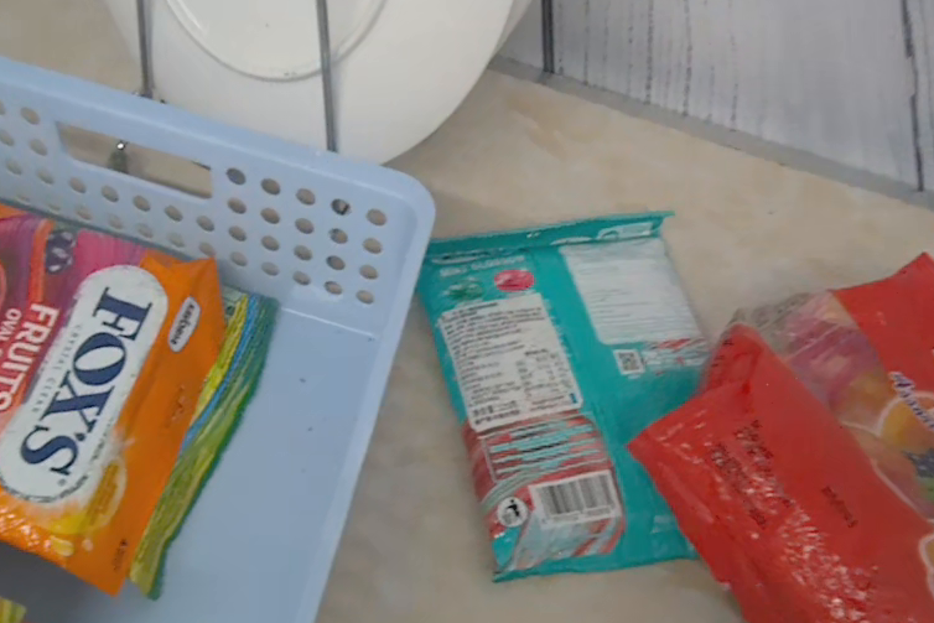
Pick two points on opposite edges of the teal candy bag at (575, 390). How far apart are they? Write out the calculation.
Physical size: about 15.4 cm
Endpoints: (549, 227), (604, 569)
Apparent size = sqrt((604 - 549)^2 + (569 - 227)^2) = 346 px
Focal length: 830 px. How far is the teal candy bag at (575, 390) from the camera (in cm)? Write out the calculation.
Depth = focal length * physical size / apparent size = 830 * 15.4 / 346 = 36.9 cm
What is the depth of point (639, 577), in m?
0.335
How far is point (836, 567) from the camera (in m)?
0.287
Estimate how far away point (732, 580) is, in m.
0.314
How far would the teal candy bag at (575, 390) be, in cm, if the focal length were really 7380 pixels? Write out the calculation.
Depth = focal length * physical size / apparent size = 7380 * 15.4 / 346 = 328.5 cm
